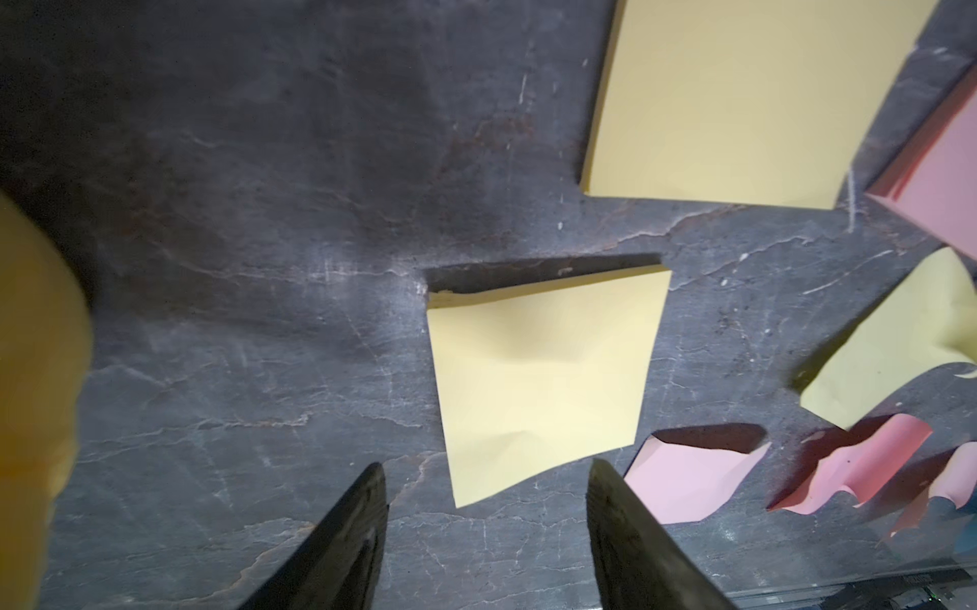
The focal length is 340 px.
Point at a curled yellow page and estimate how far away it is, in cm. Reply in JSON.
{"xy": [541, 350], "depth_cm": 11.0}
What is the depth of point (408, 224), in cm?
8.9
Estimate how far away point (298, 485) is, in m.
0.135
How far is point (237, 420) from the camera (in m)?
0.113
